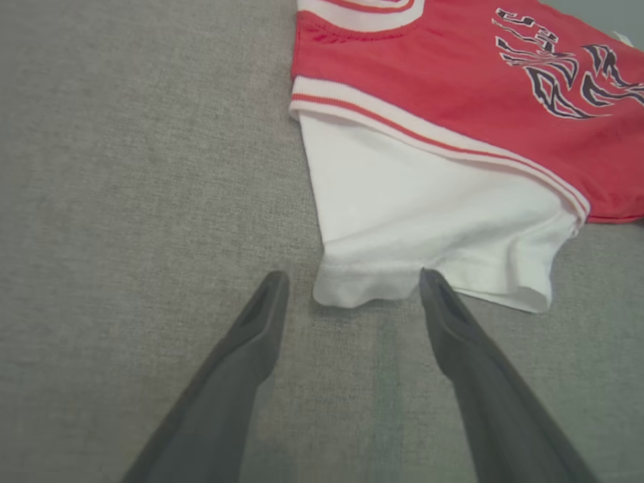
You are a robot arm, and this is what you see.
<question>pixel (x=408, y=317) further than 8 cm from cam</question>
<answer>yes</answer>
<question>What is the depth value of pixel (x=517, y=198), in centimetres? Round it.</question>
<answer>14 cm</answer>
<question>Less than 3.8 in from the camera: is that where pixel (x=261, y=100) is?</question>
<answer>no</answer>
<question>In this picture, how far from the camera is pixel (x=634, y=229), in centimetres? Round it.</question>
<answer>18 cm</answer>
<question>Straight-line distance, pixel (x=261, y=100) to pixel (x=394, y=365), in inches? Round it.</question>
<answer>5 in</answer>
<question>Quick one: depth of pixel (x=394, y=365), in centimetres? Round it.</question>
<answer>12 cm</answer>
